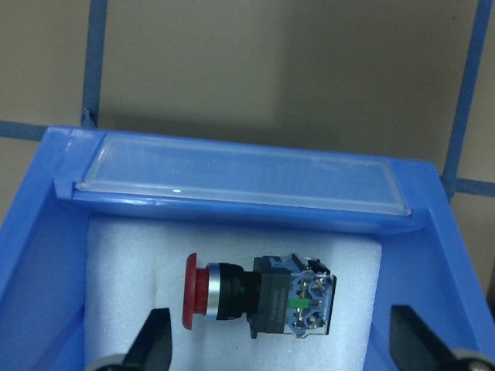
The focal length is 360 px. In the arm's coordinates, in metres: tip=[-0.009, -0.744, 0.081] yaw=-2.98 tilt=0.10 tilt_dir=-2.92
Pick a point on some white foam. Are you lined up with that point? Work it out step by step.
White foam: pixel (136, 255)
Going straight down, the gripper lands at: (268, 290)
Offset right in the image ~ -0.073 m
Offset up in the image ~ 0.015 m
Image right, in the arm's axes = (cos(yaw), sin(yaw)) = (cos(-2.98), sin(-2.98)) = (-0.987, -0.161)
Image up, in the arm's axes = (-sin(yaw), cos(yaw)) = (0.161, -0.987)
Move = offset right * image right + offset up * image up = -0.073 * (-0.987, -0.161) + 0.015 * (0.161, -0.987) = (0.074, -0.003) m
New position = tip + move = (-0.009, -0.744) + (0.074, -0.003) = (0.065, -0.747) m
Distance to move = sqrt(0.074**2 + (-0.003)**2) = 0.074 m
Lined up (within 0.02 m)? 0.074 >= 0.02, so no
